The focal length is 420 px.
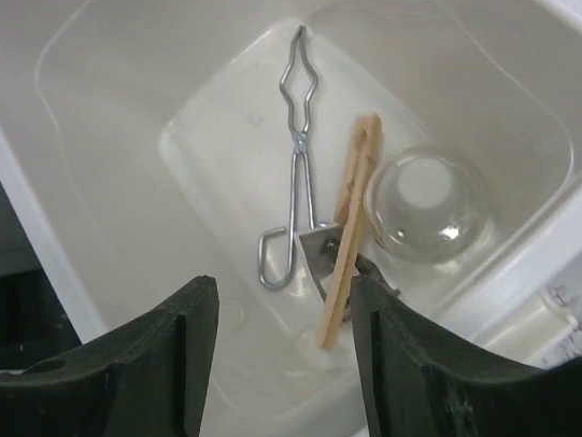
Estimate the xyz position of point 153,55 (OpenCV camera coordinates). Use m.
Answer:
(-0.114, -0.135, 0.354)

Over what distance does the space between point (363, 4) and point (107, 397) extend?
0.949ft

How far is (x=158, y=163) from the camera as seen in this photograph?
37.6 centimetres

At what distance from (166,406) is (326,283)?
236mm

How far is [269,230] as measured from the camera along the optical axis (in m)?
0.352

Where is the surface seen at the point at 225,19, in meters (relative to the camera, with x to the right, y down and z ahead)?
(-0.056, -0.171, 0.368)

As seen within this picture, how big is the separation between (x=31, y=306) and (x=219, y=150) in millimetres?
203

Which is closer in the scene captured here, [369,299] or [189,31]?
[369,299]

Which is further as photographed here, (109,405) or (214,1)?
(214,1)

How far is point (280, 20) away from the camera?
38.9 cm

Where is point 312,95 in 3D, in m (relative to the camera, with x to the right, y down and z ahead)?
(0.019, -0.107, 0.370)

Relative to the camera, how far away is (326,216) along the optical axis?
340 mm

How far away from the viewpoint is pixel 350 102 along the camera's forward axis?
35.6 cm

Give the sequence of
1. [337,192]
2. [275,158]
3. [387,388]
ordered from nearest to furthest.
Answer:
[387,388], [337,192], [275,158]

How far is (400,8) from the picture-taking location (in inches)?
9.39

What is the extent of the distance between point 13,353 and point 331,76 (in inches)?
11.96

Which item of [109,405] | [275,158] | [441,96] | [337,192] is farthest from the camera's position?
[275,158]

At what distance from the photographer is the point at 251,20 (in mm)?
380

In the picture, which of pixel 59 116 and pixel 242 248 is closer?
pixel 59 116

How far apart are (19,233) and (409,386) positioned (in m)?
0.480

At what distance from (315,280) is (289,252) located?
3.3 cm

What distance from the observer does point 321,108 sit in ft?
1.194

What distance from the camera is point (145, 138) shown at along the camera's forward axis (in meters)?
0.382
